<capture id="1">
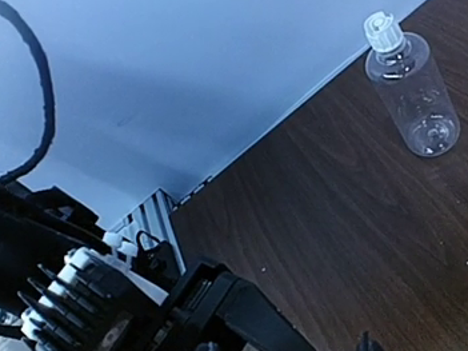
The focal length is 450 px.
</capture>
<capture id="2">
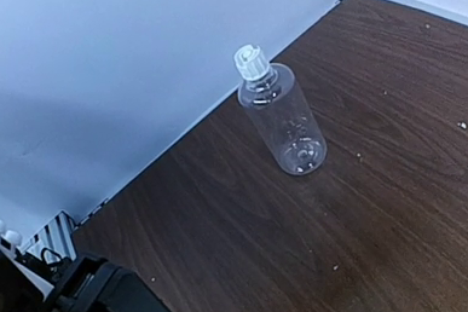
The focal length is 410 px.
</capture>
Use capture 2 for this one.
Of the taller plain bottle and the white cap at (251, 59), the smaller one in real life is the white cap.
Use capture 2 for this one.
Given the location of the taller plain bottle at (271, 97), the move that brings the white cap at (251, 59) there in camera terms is 24 mm to the right, 36 mm down and 20 mm forward.
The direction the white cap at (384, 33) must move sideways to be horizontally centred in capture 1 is left.
